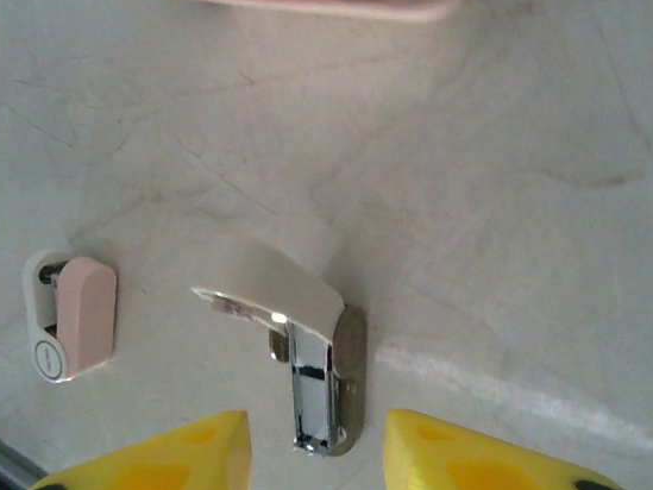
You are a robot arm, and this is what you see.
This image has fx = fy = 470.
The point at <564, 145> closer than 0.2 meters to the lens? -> yes
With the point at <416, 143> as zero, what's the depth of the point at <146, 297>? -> 0.071 meters
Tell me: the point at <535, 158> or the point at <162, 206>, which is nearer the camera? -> the point at <535, 158>
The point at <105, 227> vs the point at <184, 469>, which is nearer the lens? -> the point at <184, 469>
